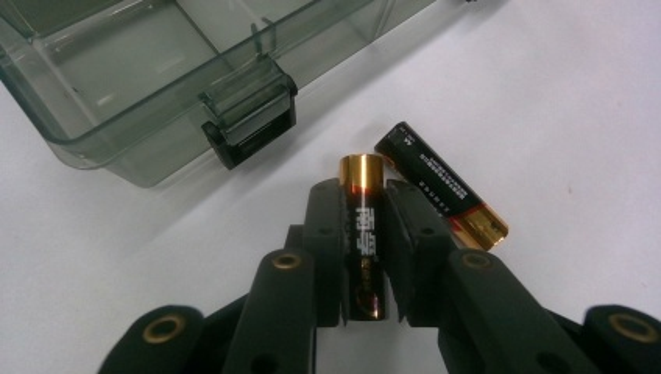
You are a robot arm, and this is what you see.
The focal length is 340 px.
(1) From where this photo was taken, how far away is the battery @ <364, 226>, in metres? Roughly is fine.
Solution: 0.09m
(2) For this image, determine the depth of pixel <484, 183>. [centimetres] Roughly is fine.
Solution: 13cm
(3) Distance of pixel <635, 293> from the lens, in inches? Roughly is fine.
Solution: 5in
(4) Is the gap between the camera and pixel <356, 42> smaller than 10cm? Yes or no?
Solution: no
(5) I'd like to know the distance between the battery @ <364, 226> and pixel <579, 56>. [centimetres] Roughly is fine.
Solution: 13cm
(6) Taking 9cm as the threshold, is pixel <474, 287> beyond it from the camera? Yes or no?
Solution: no
